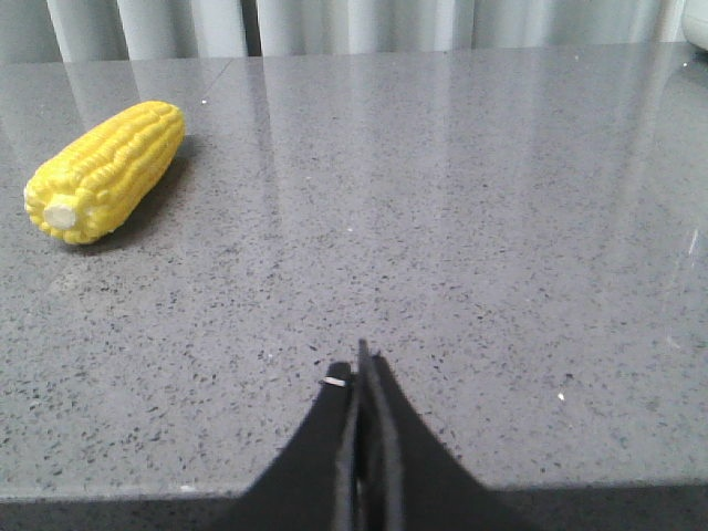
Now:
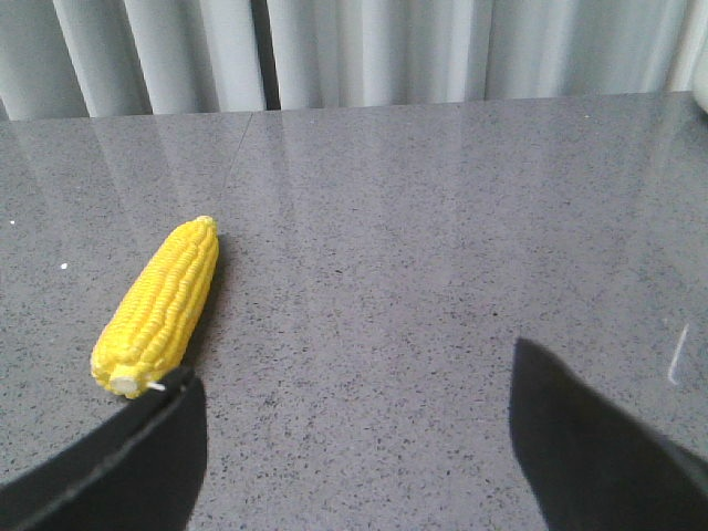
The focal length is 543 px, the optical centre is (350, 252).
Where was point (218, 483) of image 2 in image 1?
[164, 312]
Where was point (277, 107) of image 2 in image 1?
[258, 55]
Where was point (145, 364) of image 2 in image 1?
[86, 191]
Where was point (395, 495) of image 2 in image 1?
[371, 317]
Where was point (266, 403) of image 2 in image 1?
[226, 251]
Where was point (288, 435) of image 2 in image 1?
[250, 274]
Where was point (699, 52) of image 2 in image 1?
[687, 0]
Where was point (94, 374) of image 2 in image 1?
[28, 207]
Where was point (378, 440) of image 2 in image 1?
[353, 277]
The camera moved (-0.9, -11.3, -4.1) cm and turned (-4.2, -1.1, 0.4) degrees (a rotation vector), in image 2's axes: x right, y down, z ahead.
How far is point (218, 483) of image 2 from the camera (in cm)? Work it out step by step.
In image 1: (164, 312)
Lens distortion: small
With the camera's turn undone = (164, 312) rotated by (4.2, 1.1, -0.4) degrees = (177, 273)
Disparity in y = 273 - 483 = -210 px
Pixels from centre = 273 - 252 = 21 px
Depth = (focal length · move down - pixels from centre · move ahead) / disparity = (543 · (-11.3) - 21 · (-4.1)) / (-210) = (-6135.9 - (-86.1)) / (-210) = -6049.8 / (-210) = 28.8 cm
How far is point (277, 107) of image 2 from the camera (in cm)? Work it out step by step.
In image 1: (258, 55)
Lens distortion: small
With the camera's turn undone = (258, 55) rotated by (4.2, 1.1, -0.4) degrees = (265, 10)
Disparity in y = 10 - 107 = -97 px
Pixels from centre = 10 - 252 = -242 px
Depth = (focal length · move down - pixels from centre · move ahead) / disparity = (543 · (-11.3) - (-242) · (-4.1)) / (-97) = (-6135.9 - 992.2) / (-97) = -7128.1 / (-97) = 73.5 cm
